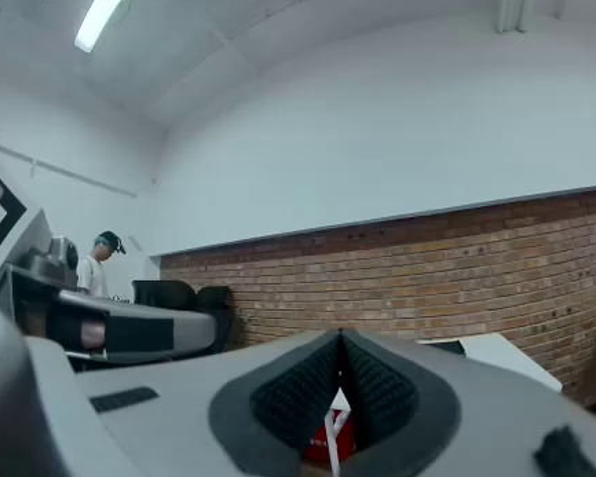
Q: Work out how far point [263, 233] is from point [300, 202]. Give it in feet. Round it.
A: 1
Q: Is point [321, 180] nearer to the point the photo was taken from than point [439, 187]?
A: No
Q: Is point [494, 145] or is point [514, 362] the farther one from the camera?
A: point [494, 145]
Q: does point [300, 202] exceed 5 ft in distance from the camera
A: No
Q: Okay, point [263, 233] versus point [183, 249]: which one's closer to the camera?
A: point [263, 233]
